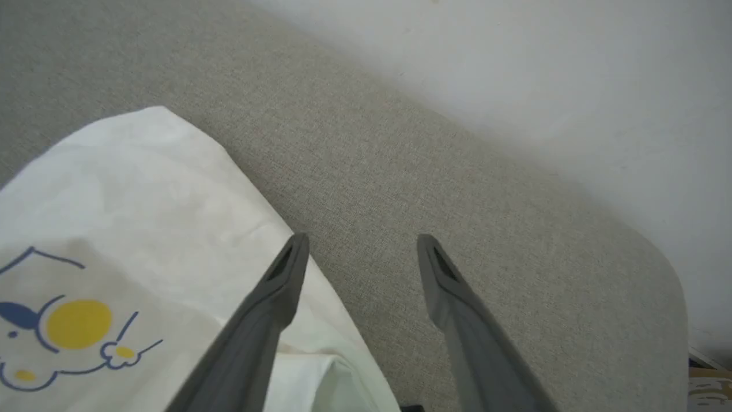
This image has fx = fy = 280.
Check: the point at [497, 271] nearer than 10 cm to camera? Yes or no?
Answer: no
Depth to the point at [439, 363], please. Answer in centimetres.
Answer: 20.8 cm
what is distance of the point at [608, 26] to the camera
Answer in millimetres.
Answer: 255 mm
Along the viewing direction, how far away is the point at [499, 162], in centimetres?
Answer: 31.1 cm
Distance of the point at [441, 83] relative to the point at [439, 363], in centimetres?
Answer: 33.6 cm
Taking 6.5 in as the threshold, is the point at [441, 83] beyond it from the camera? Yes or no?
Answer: yes
